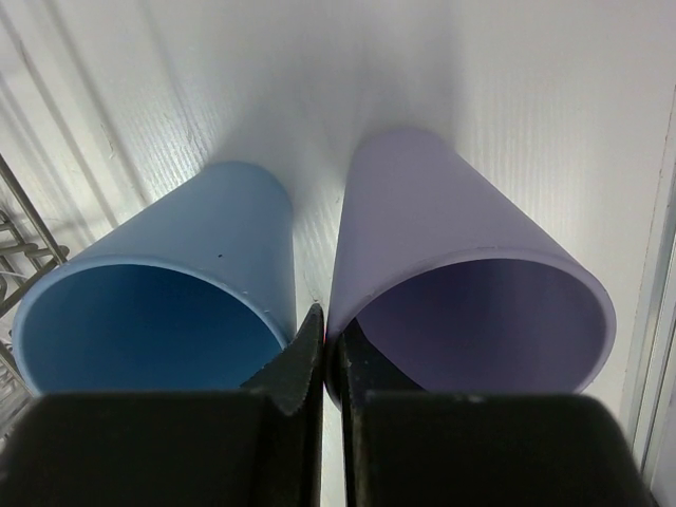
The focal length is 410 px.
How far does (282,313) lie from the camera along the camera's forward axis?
0.13 metres

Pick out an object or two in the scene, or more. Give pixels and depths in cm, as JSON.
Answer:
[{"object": "blue cup", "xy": [158, 306], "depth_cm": 19.4}, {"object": "lavender cup", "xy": [465, 284], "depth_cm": 18.8}]

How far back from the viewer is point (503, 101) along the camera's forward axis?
0.690ft

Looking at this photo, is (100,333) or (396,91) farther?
(396,91)

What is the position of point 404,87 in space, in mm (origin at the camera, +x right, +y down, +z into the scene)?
(34, -84, 206)

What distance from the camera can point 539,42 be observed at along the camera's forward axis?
0.20 m

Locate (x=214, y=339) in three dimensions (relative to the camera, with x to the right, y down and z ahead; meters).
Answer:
(-0.057, 0.040, 0.194)

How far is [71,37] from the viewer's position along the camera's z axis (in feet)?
0.63

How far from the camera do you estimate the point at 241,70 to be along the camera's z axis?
20.1 centimetres

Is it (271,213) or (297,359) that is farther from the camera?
(271,213)

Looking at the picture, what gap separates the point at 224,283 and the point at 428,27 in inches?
6.26

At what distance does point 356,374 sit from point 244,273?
5.3 centimetres

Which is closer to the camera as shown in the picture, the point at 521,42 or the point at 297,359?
the point at 297,359

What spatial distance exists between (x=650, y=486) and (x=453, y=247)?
47.3cm

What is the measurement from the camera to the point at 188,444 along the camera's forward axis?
0.101 feet

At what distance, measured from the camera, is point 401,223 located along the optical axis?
120 millimetres

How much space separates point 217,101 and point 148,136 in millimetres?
43

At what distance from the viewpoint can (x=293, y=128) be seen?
21.6 cm
